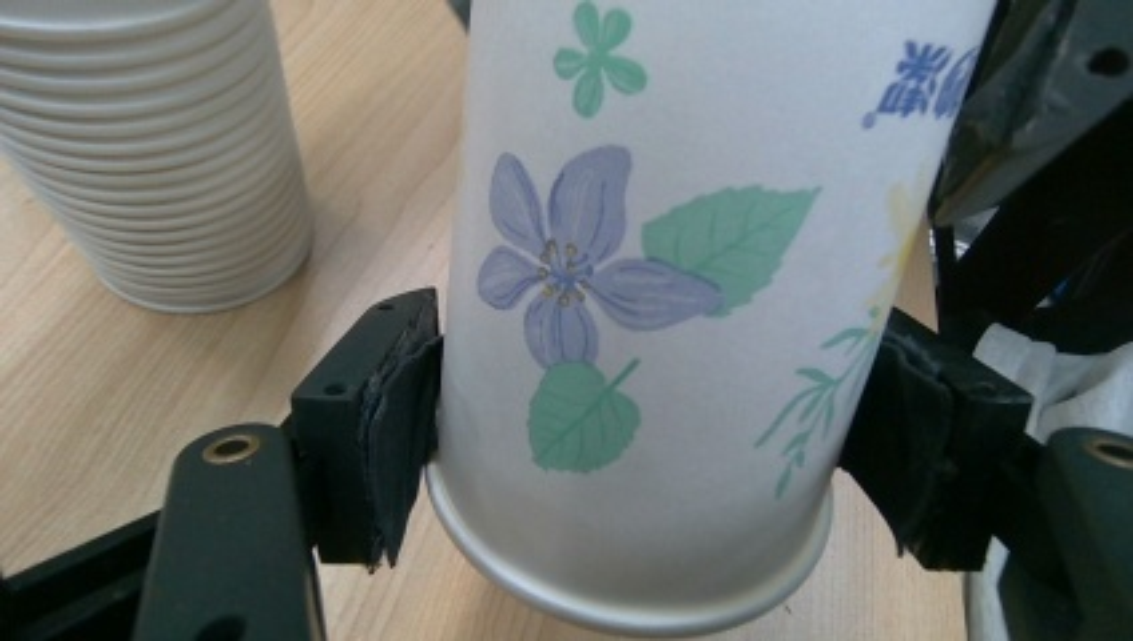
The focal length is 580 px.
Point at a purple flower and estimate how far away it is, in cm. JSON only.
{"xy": [557, 263], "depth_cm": 6.5}
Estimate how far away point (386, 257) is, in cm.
22.2
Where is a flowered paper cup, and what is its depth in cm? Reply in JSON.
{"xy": [706, 140], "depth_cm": 5.6}
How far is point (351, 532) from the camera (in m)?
0.073
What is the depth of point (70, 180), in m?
0.144
